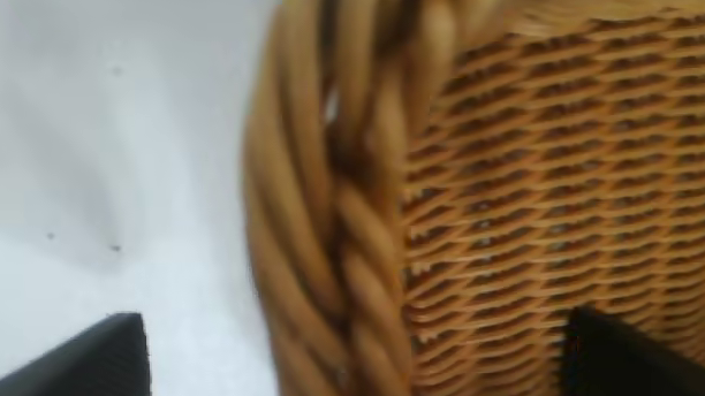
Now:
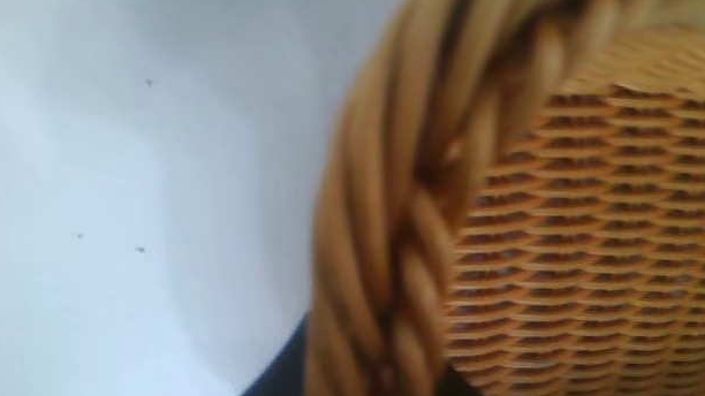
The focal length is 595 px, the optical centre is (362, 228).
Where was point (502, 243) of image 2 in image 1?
[507, 205]
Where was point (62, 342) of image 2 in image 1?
[27, 334]
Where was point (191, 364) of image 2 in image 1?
[173, 354]
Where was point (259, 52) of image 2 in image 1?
[231, 1]
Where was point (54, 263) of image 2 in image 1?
[13, 244]
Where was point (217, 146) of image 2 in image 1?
[189, 109]
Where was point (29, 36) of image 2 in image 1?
out of view
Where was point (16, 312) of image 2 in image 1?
out of view
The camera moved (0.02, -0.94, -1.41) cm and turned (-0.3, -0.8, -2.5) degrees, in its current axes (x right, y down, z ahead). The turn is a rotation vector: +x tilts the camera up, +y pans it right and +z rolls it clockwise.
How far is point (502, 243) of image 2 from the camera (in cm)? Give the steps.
Same point in image 1: (507, 205)
Lens distortion: small
With the camera's turn undone = (507, 205) rotated by (0.3, 0.8, 2.5) degrees = (517, 208)
Disparity in y = 208 - 243 = -35 px
Pixels from centre = 208 - 228 = -20 px
Depth = (focal length * move down - pixels from centre * move ahead) / disparity = (595 * (-0.94) - (-20) * (-1.41)) / (-35) = (-559.3 - 28.2) / (-35) = -587.5 / (-35) = 16.8 cm
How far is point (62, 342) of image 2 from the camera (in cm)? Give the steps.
Same point in image 1: (27, 334)
Lens distortion: small
With the camera's turn undone = (27, 334) rotated by (0.3, 0.8, 2.5) degrees = (34, 316)
Disparity in x = 34 - 62 = -28 px
Pixels from centre = 34 - 362 = -328 px
Depth = (focal length * move right - pixels from centre * move ahead) / disparity = (595 * 0.02 - (-328) * (-1.41)) / (-28) = (11.9 - 462.48) / (-28) = -450.58 / (-28) = 16.1 cm
